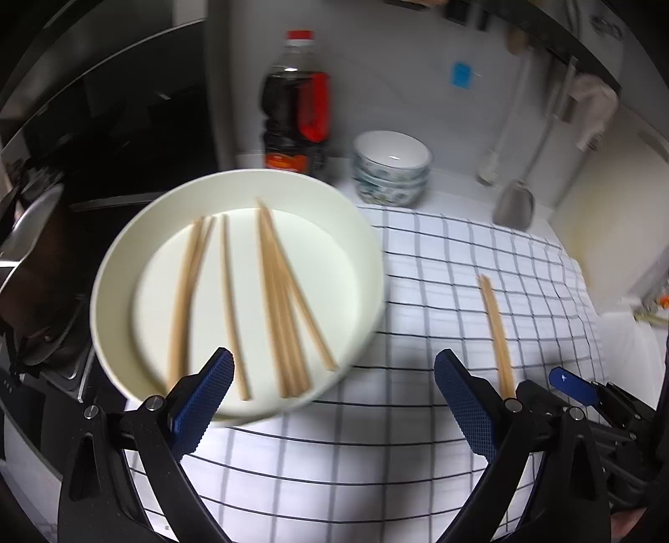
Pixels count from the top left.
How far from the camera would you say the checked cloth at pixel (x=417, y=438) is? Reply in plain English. In camera coordinates, the checked cloth at pixel (x=417, y=438) has a depth of 20.3 cm.
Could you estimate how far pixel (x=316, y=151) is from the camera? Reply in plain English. From the viewpoint of this photo, pixel (x=316, y=151) is 32.2 cm away.
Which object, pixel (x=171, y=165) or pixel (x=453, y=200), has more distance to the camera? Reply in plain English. Of pixel (x=171, y=165) and pixel (x=453, y=200), the more distant from the viewpoint is pixel (x=453, y=200).
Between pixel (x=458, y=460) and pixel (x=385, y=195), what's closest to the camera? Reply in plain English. Between pixel (x=458, y=460) and pixel (x=385, y=195), the one closer to the camera is pixel (x=458, y=460).
